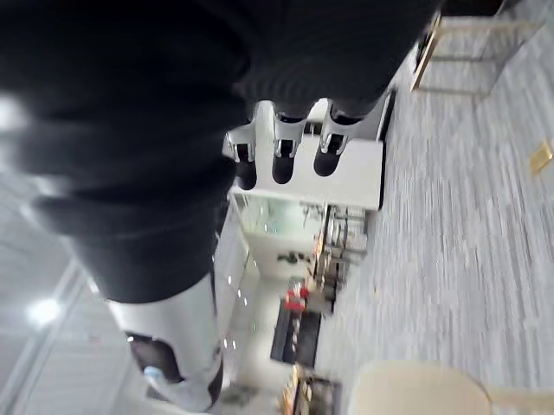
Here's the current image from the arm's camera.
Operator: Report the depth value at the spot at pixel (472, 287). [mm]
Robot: The depth is 1357mm.
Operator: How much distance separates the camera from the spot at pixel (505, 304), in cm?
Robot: 109.7cm.
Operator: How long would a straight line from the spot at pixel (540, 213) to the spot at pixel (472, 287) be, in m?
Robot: Roughly 0.545m.
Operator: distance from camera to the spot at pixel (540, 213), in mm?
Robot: 966mm from the camera.
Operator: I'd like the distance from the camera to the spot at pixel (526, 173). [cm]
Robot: Close to 105.8cm.
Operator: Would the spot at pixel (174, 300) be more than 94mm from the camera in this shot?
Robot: Nope.
